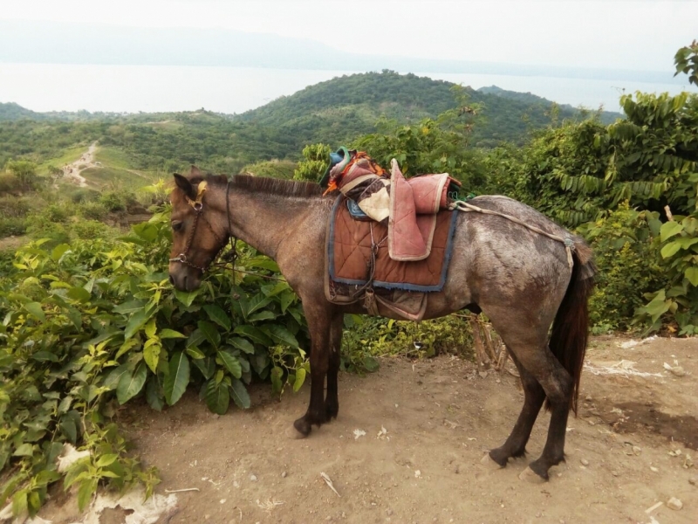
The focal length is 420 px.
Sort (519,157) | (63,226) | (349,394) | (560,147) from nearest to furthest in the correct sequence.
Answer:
(349,394) < (560,147) < (519,157) < (63,226)

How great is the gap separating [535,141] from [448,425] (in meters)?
10.3

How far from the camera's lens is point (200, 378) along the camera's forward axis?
138 inches

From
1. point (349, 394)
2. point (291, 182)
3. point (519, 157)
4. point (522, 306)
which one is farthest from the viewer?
point (519, 157)

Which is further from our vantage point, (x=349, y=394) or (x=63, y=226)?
(x=63, y=226)

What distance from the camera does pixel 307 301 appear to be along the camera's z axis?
3.04 metres

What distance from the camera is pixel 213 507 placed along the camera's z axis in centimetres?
266

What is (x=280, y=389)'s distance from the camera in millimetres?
3586

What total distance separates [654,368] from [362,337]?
3245mm

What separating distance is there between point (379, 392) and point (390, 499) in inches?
45.5

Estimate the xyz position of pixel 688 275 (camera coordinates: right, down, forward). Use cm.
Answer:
(396, 16, 493)

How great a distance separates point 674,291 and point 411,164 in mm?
4665

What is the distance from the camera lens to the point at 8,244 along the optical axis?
955 inches

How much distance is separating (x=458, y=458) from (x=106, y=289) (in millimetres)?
3042

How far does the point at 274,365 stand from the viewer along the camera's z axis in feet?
11.8

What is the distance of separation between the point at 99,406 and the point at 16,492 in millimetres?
662

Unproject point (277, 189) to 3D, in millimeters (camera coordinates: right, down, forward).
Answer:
(-530, -536, 3150)

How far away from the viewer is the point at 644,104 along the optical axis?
276 inches

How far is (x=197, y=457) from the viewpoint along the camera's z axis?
9.87ft

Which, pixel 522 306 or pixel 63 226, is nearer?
pixel 522 306

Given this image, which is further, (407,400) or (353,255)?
(407,400)

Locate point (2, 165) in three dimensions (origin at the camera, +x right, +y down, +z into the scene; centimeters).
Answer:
(-3933, -1093, 4797)

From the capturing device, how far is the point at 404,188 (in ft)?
8.71
